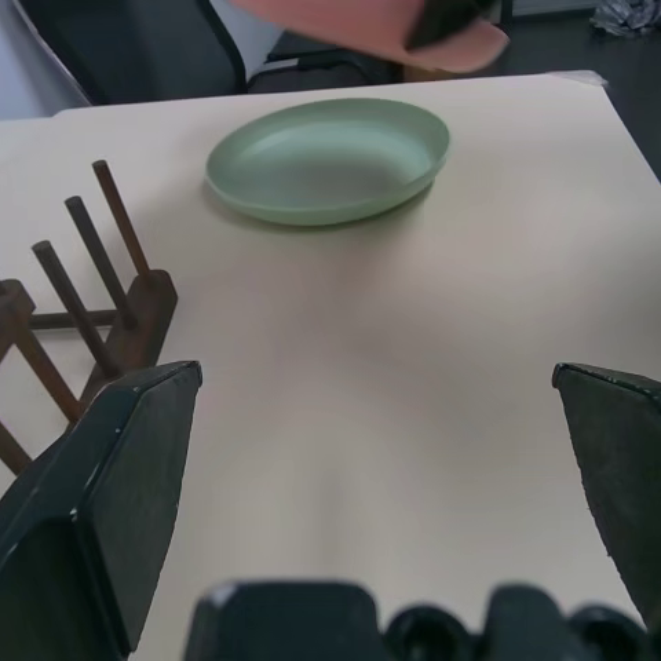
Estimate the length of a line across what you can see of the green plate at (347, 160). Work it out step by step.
True size ~ 18.2 cm
Edge pixels: (205, 173), (447, 152)
Apparent size = sqrt((447 - 205)**2 + (173 - 152)**2) = 243 px
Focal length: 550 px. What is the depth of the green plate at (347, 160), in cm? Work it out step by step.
Depth = focal length * true size / apparent size = 550 * 18.2 / 243 = 41.2 cm
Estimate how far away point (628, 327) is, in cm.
27.8
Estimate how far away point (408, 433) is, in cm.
24.4
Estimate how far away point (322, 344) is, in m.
0.291
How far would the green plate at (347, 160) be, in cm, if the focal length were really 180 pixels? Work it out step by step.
Depth = focal length * true size / apparent size = 180 * 18.2 / 243 = 13.5 cm
